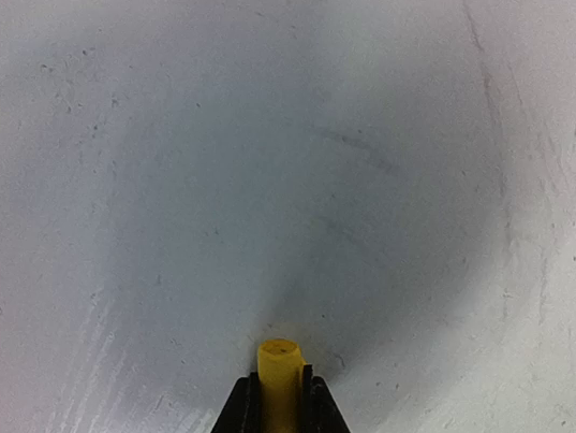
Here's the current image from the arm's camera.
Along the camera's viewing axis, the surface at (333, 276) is 3.7 inches out.
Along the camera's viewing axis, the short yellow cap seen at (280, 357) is 3.4 inches out.
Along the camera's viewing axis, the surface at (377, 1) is 3.4 inches out.
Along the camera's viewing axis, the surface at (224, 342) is 3.8 inches out.
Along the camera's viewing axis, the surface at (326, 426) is 2.7 inches out.
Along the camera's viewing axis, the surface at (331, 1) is 3.4 inches out.
